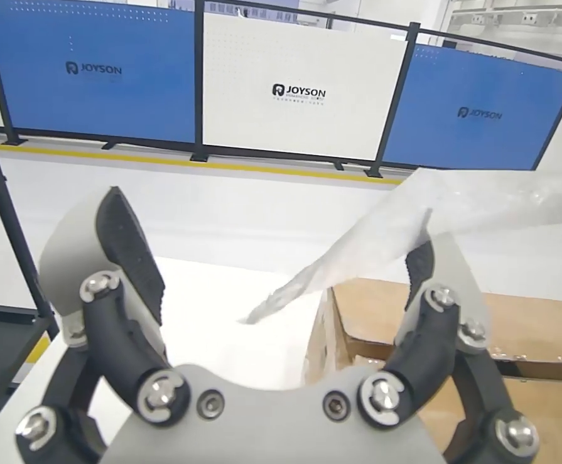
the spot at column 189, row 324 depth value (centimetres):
47.3
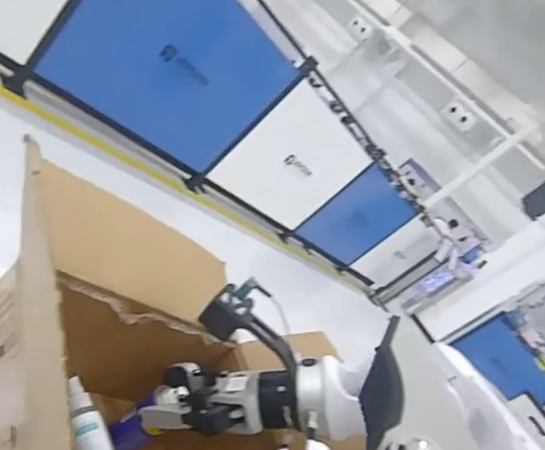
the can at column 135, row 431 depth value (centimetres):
47.7
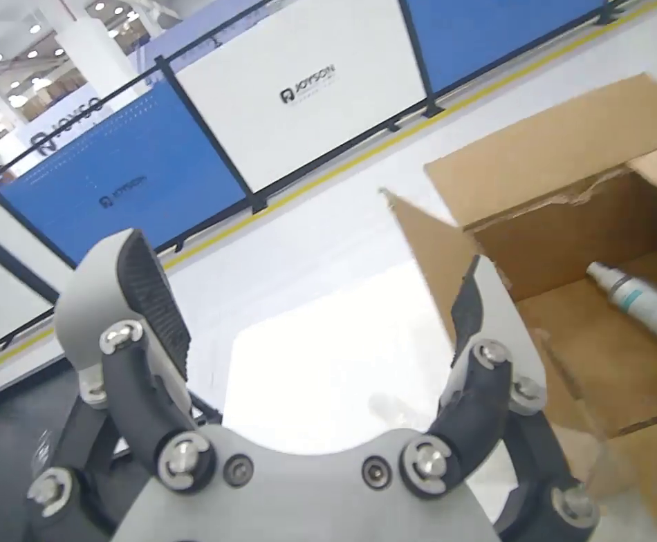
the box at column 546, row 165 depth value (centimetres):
38.1
